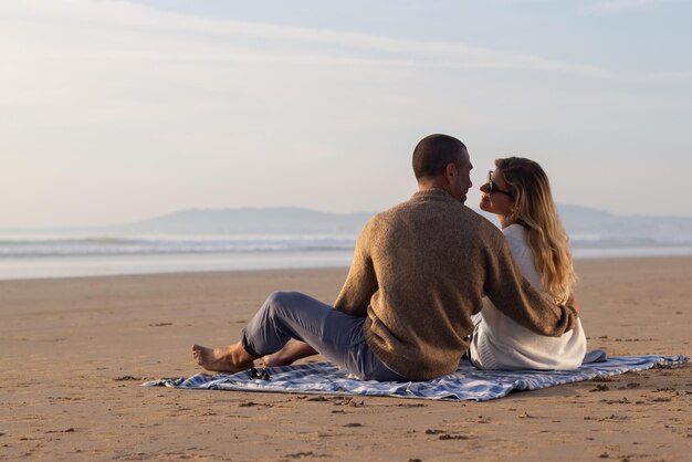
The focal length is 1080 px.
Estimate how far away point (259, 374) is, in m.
6.312
